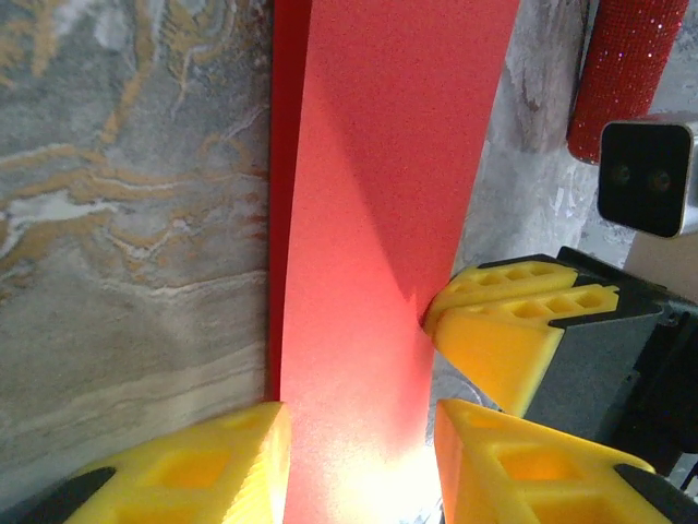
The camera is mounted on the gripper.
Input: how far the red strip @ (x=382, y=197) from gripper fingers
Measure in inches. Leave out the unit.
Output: 2
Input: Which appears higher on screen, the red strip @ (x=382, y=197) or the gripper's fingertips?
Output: the red strip @ (x=382, y=197)
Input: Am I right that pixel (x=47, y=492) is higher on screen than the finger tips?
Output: no
